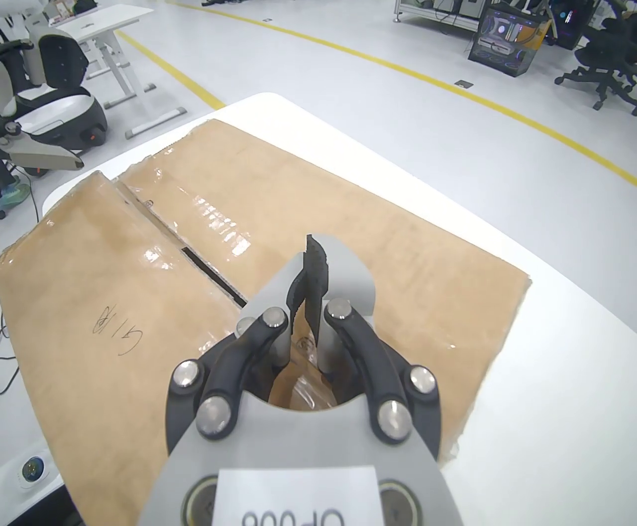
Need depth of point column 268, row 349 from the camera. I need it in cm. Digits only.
8
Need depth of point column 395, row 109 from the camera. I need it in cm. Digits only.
161
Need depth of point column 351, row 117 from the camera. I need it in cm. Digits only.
159
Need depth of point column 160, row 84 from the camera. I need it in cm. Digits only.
204
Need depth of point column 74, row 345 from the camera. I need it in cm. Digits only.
13
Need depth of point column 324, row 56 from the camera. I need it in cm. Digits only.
213
